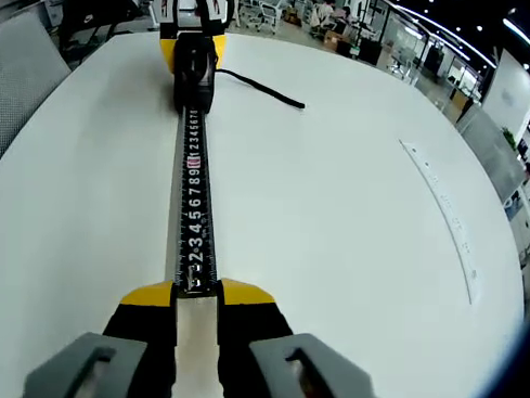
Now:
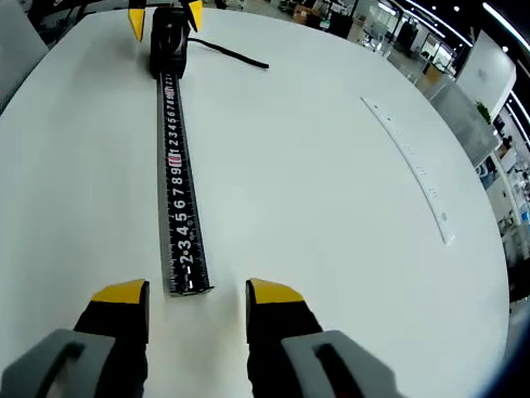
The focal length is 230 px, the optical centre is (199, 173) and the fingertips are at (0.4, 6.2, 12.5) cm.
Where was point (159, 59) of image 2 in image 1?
[183, 91]
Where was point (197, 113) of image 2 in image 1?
[222, 147]
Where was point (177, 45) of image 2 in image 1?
[202, 74]
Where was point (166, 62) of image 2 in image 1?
[191, 95]
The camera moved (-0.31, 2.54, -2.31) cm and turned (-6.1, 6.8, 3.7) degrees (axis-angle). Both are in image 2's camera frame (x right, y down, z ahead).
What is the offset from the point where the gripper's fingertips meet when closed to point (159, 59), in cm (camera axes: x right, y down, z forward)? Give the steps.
In image 1: (183, 91)
Lens distortion: too large to triangulate
Depth: about 25.2 cm
Right of the camera: about -4.8 cm
Down from the camera: about -13.9 cm
Offset = (right, down, depth) - fingertips = (-4.8, -13.9, 25.2) - (0.4, 6.2, 12.5) = (-5.2, -20.1, 12.7) cm
Between the fingers? no
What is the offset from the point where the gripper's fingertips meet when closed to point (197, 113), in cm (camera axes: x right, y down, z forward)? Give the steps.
In image 1: (222, 147)
Lens distortion: small
With the camera's turn undone = (222, 147) rotated by (6.1, -6.8, -3.7) degrees = (192, 121)
Parallax in y = 121 - 113 = 8 px, too small to triangulate
Depth: about 24.1 cm
Right of the camera: about -0.2 cm
Down from the camera: about -6.5 cm
Offset = (right, down, depth) - fingertips = (-0.2, -6.5, 24.1) - (0.4, 6.2, 12.5) = (-0.6, -12.7, 11.6) cm
Between the fingers? no
